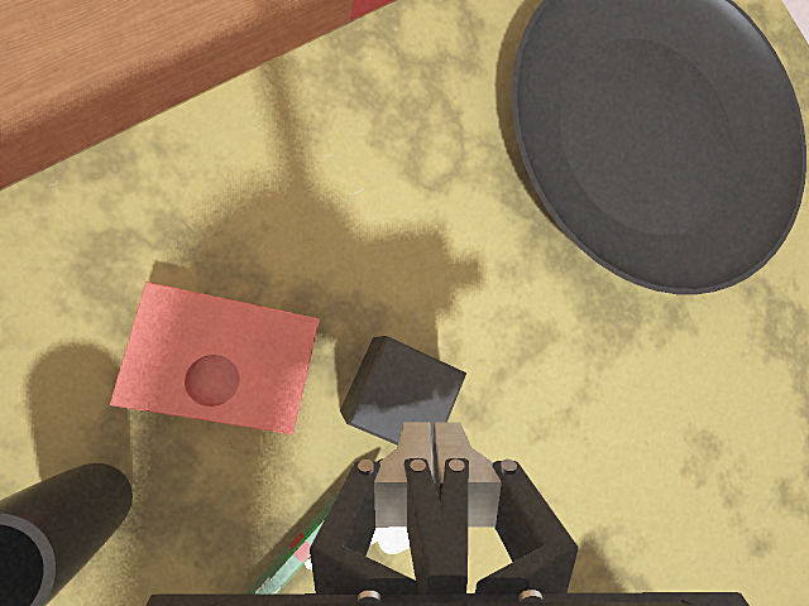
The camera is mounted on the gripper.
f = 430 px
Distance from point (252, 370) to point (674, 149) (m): 0.275
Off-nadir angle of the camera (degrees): 14
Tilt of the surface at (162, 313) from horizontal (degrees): 0
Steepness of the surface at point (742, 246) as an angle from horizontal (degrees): 24
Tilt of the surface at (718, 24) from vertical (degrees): 66
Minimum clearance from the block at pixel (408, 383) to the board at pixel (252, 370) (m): 0.019
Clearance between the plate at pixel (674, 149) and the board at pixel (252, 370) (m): 0.129
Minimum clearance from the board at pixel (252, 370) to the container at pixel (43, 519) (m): 0.026
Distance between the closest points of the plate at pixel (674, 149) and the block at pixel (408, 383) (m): 0.095
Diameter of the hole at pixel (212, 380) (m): 0.022
